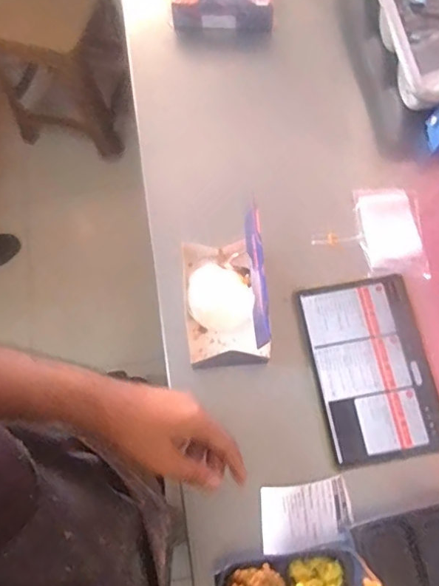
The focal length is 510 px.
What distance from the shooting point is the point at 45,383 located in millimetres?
482

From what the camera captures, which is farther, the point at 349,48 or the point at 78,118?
the point at 78,118

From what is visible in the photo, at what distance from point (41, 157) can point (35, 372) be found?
1382mm

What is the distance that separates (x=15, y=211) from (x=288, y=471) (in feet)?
4.375

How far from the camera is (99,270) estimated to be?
5.803 feet

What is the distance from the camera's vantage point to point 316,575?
64.1 cm

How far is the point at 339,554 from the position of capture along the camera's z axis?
648 millimetres

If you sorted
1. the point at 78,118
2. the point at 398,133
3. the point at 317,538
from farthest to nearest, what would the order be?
the point at 78,118 → the point at 398,133 → the point at 317,538

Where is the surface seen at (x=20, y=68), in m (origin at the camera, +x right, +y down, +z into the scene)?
(-0.620, -0.701, 1.584)

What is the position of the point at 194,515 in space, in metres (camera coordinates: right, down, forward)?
(-0.038, 0.330, 0.776)

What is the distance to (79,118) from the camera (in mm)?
1684

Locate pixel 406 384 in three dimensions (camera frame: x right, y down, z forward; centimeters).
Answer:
(26.0, 12.6, 71.6)

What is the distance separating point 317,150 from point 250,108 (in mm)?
155

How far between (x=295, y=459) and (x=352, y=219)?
37.2 cm

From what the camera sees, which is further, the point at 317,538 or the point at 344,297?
the point at 344,297

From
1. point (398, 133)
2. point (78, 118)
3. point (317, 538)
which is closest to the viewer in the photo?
point (317, 538)

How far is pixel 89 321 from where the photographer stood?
176.9cm

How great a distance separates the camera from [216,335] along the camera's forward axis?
751 mm

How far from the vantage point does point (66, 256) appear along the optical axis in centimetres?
175.7

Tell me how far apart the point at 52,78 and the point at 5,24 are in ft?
0.640

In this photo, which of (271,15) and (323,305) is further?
(271,15)

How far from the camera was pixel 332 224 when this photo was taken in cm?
80.3

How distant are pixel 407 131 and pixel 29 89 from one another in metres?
1.259
